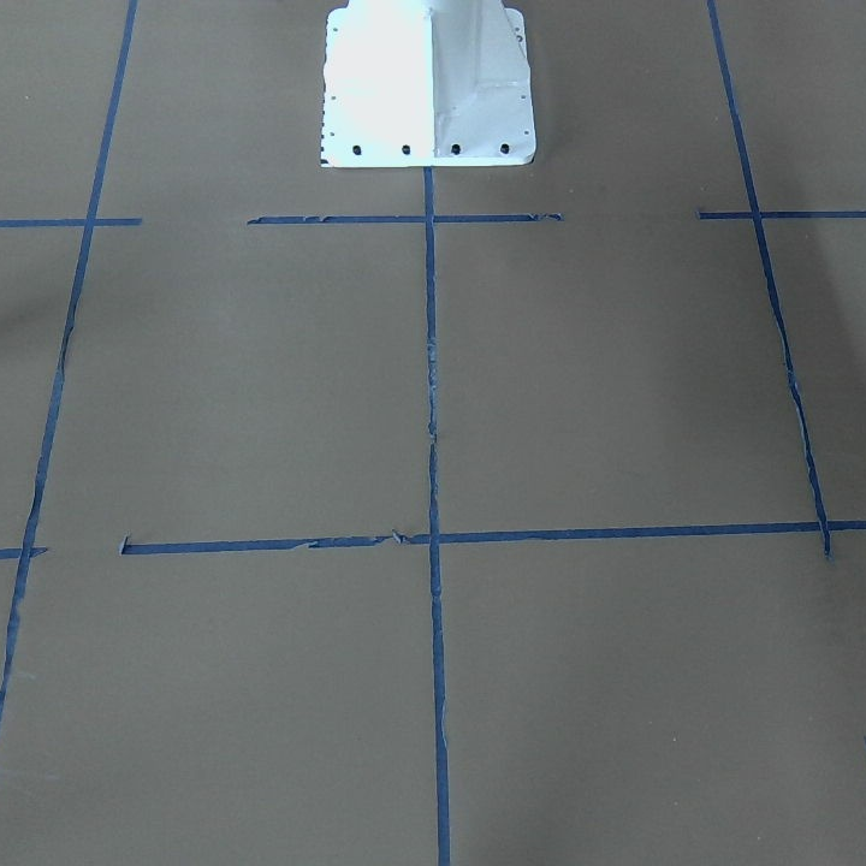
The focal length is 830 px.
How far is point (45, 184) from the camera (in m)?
1.002
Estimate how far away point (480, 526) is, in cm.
84.1
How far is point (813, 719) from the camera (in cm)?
77.8
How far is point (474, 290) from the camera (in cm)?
95.9
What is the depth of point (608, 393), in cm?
91.6
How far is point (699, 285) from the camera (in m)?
0.976
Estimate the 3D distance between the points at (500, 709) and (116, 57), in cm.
94.7
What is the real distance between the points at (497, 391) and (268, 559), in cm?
29.6
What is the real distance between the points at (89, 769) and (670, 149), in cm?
94.1
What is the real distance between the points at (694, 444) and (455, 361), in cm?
27.5
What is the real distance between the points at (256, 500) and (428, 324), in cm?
27.2
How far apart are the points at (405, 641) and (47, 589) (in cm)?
34.8
